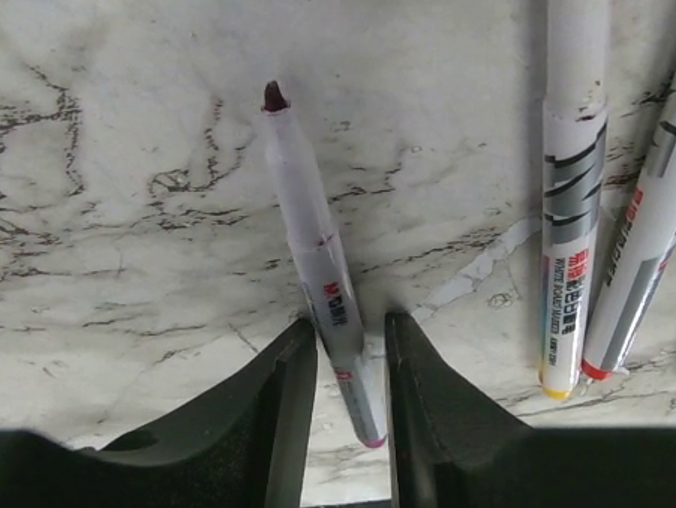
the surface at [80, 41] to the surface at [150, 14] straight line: 0.5 inches.
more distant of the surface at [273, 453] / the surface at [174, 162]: The surface at [174, 162].
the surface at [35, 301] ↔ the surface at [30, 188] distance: 1.6 inches.
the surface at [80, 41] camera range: 3.5 inches.
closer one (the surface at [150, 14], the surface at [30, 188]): The surface at [150, 14].
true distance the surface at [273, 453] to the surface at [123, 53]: 2.5 inches.
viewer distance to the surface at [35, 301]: 5.6 inches.
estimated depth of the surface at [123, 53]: 3.5 inches.
